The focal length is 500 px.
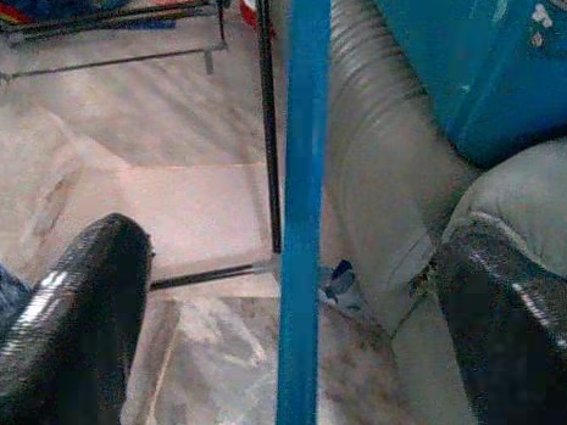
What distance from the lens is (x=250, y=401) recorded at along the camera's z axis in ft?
2.525

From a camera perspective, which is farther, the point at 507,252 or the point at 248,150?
the point at 248,150

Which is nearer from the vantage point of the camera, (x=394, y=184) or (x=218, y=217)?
(x=394, y=184)

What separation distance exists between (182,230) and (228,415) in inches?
13.62

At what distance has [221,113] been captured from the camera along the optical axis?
3.580ft

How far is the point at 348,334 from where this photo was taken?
2.763 feet

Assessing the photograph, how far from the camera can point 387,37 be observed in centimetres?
56.3

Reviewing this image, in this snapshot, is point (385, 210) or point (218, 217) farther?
point (218, 217)

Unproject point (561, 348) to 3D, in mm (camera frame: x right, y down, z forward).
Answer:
(36, 18, 65)

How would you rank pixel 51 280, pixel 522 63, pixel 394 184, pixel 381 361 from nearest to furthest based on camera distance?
pixel 51 280 < pixel 522 63 < pixel 394 184 < pixel 381 361

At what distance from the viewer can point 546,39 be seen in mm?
336

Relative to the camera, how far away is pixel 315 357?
84mm

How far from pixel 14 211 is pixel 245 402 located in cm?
58.0

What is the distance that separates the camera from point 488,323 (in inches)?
3.13

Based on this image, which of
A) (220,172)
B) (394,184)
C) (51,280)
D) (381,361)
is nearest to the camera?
(51,280)

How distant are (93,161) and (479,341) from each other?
102.0cm

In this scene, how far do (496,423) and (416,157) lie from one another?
427 millimetres

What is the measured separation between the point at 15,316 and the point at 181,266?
2.731 ft

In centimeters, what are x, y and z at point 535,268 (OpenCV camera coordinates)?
(3.8, 0.9, 7.6)

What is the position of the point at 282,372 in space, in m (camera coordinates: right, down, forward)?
(0.000, 0.029, 0.086)

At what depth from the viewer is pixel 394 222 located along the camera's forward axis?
507 mm

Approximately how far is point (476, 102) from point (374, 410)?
0.542 metres

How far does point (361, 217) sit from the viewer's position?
576 millimetres
